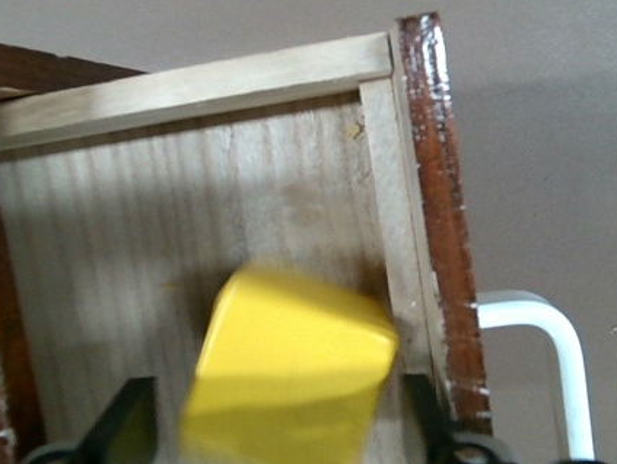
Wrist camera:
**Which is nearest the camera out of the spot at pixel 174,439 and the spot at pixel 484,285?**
The spot at pixel 174,439.

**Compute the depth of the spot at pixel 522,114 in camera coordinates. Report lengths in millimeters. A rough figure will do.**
~293 mm.

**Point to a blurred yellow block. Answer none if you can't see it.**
286,375

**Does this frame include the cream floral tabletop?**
No.

